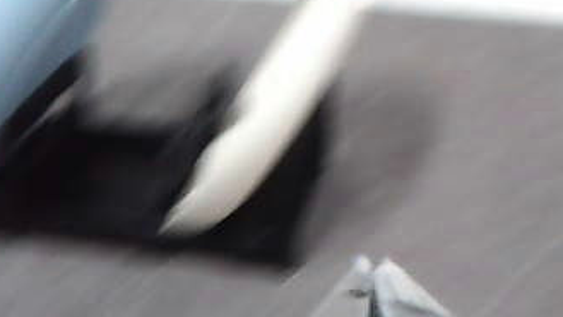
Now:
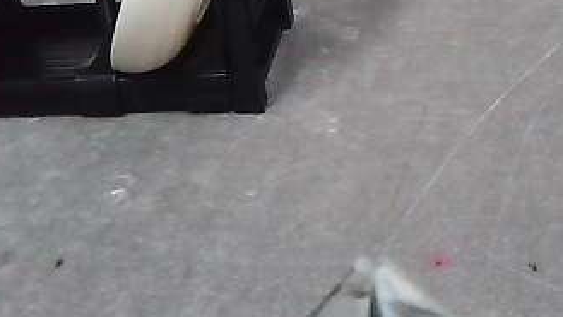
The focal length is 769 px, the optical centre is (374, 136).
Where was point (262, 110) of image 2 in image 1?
[300, 264]
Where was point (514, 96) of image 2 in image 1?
[525, 286]
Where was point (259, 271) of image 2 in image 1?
out of view
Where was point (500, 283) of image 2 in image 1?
out of view
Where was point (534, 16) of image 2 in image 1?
[550, 191]
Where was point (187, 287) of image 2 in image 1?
out of view
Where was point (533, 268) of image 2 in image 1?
out of view
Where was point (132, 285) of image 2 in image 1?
out of view
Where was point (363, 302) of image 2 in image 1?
on the gripper
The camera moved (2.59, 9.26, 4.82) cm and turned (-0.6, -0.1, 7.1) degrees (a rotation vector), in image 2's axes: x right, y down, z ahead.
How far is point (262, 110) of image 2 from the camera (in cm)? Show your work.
In image 1: (300, 264)
Lens distortion: small
Corrected for the turn = (300, 264) rotated by (0.6, 0.1, -7.1) degrees = (317, 264)
Shift in y = 264 - 110 = 154 px
Pixels from centre = 264 - 136 = 128 px
Depth = (focal length · move down - pixels from centre · move ahead) / shift = (769 · 9.26 - 128 · 4.82) / 154 = (7120.94 - 616.96) / 154 = 6503.98 / 154 = 42.2 cm
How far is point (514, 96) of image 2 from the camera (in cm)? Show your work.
In image 1: (525, 286)
Lens distortion: small
Corrected for the turn = (525, 286) rotated by (0.6, 0.1, -7.1) degrees = (543, 258)
Shift in y = 258 - 96 = 162 px
Pixels from centre = 258 - 136 = 122 px
Depth = (focal length · move down - pixels from centre · move ahead) / shift = (769 · 9.26 - 122 · 4.82) / 162 = (7120.94 - 588.04) / 162 = 6532.9 / 162 = 40.3 cm
